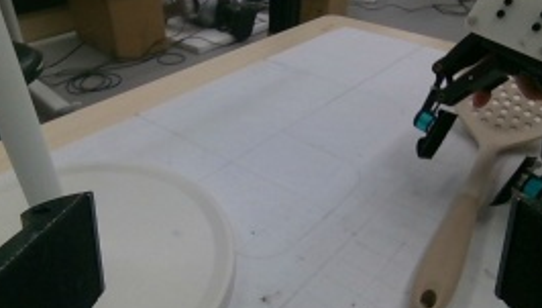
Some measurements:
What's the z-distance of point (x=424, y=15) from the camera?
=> 3.287 meters
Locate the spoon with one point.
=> (x=449, y=251)
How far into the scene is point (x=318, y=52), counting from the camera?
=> 0.608 meters
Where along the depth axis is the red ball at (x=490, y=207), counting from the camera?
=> can't see any red ball
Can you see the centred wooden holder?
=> nope
